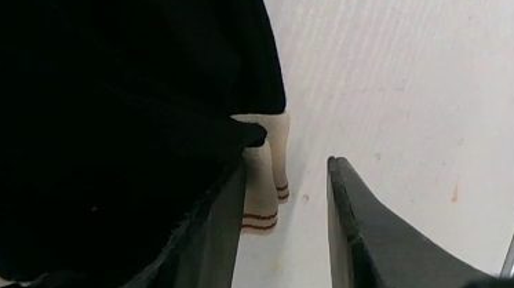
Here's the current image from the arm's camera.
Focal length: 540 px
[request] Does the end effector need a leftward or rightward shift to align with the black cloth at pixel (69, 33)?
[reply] Left.
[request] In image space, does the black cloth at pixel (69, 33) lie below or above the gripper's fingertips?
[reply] Above.
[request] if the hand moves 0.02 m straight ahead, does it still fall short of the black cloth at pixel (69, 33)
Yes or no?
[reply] No.
